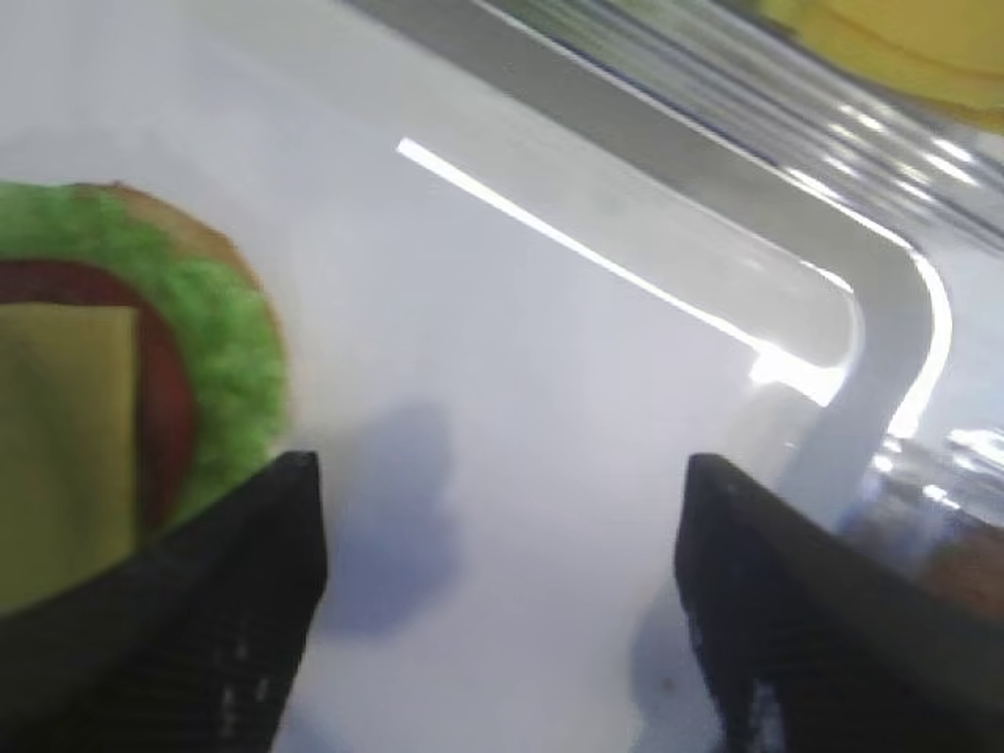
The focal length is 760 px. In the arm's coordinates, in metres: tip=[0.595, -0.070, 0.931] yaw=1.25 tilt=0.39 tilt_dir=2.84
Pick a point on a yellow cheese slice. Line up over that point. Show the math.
Yellow cheese slice: pixel (68, 356)
Where the gripper would land: (504, 445)
Gap right in the image ≈ -0.096 m
Gap up in the image ≈ 0.024 m
Image right, in the arm's axes = (cos(yaw), sin(yaw)) = (cos(1.25), sin(1.25)) = (0.315, 0.949)
Image up, in the arm's axes = (-sin(yaw), cos(yaw)) = (-0.949, 0.315)
Move = gap right * image right + gap up * image up = -0.096 * (0.315, 0.949) + 0.024 * (-0.949, 0.315) = (-0.053, -0.084) m
Goal = tip + move = (0.595, -0.070) + (-0.053, -0.084) = (0.542, -0.154) m
Length of the move = sqrt((-0.053)^2 + (-0.084)^2) = 0.099 m
Lined up already (within 0.02 m)? 0.099 >= 0.02, so no
